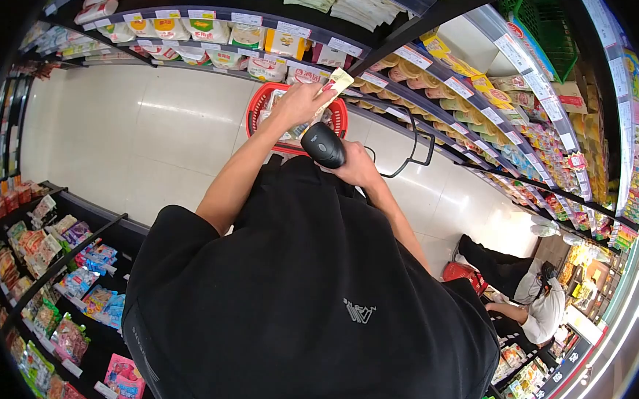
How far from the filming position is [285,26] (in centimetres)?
46.7

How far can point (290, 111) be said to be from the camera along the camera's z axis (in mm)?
382

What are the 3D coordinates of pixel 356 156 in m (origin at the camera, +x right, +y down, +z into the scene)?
(0.069, -0.081, 0.416)

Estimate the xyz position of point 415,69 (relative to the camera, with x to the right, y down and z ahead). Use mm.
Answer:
(288, -401, 561)

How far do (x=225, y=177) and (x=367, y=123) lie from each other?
3.804 ft

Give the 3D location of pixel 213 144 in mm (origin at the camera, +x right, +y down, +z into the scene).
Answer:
(-668, -350, 1286)

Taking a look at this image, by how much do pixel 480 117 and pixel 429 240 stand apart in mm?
1311

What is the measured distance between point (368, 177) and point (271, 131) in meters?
0.20

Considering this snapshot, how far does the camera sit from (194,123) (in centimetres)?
112.2

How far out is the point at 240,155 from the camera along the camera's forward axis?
1.251 feet

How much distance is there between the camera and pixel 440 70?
1.462 feet

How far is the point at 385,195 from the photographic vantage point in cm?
42.3

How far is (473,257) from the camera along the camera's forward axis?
1.54 meters

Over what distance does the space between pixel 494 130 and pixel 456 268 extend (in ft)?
4.69

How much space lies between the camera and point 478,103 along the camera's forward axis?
1.614ft

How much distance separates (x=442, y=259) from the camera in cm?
177.4
